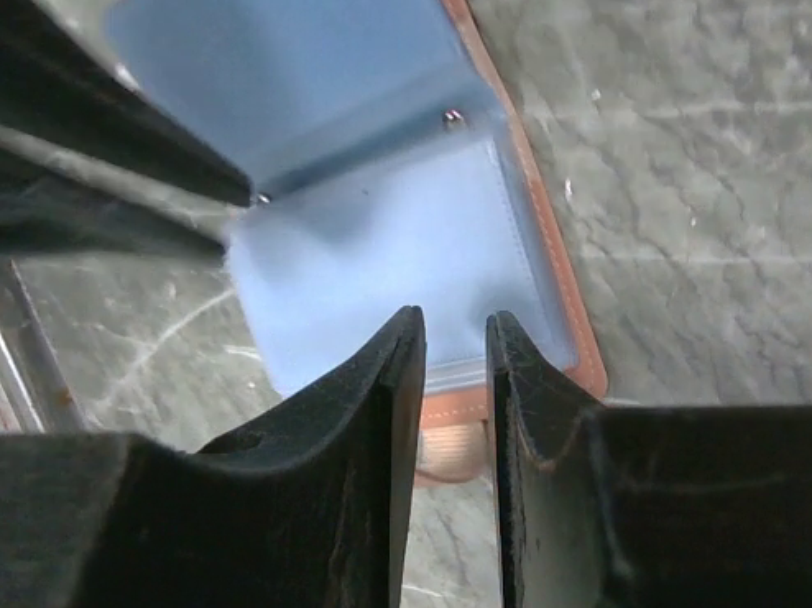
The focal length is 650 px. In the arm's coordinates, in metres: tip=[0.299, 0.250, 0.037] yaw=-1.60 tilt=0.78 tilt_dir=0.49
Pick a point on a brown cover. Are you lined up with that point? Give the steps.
Brown cover: pixel (451, 406)
Going straight down, the gripper lands at: (499, 293)
Offset right in the image ~ -0.019 m
Offset up in the image ~ -0.039 m
Image right, in the arm's axes = (cos(yaw), sin(yaw)) = (cos(-1.60), sin(-1.60)) = (-0.029, -1.000)
Image up, in the arm's axes = (-sin(yaw), cos(yaw)) = (1.000, -0.029)
Move = offset right * image right + offset up * image up = -0.019 * (-0.029, -1.000) + (-0.039) * (1.000, -0.029) = (-0.038, 0.020) m
New position = tip + move = (0.299, 0.250) + (-0.038, 0.020) = (0.261, 0.270) m
Distance to move = sqrt((-0.038)**2 + 0.020**2) = 0.043 m
Lined up (within 0.02 m)? 0.043 >= 0.02, so no
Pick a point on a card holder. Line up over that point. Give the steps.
Card holder: pixel (293, 20)
Going straight down, the gripper lands at: (499, 293)
Offset right in the image ~ -0.050 m
Offset up in the image ~ 0.068 m
Image right, in the arm's axes = (cos(yaw), sin(yaw)) = (cos(-1.60), sin(-1.60)) = (-0.029, -1.000)
Image up, in the arm's axes = (-sin(yaw), cos(yaw)) = (1.000, -0.029)
Move = offset right * image right + offset up * image up = -0.050 * (-0.029, -1.000) + 0.068 * (1.000, -0.029) = (0.069, 0.048) m
New position = tip + move = (0.299, 0.250) + (0.069, 0.048) = (0.368, 0.298) m
Distance to move = sqrt(0.069**2 + 0.048**2) = 0.084 m
Lined up already (within 0.02 m)? 0.084 >= 0.02, so no
